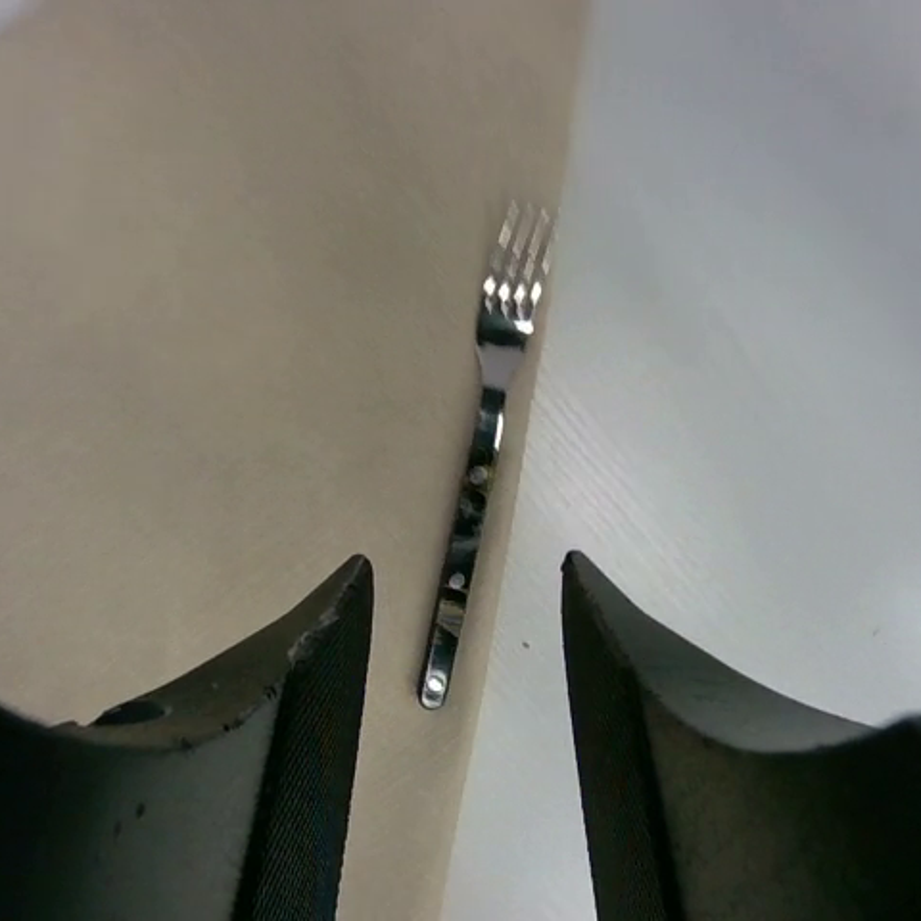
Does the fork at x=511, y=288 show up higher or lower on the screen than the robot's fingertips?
The fork at x=511, y=288 is higher in the image.
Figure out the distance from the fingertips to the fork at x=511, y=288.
Estimated at 21.9 cm.
